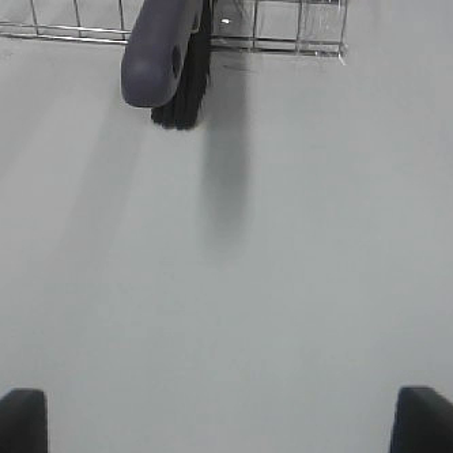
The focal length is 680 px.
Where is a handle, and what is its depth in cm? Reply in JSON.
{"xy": [155, 52], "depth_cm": 33.5}
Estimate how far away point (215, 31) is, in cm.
58.4
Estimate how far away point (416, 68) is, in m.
0.558
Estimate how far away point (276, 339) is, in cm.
39.6
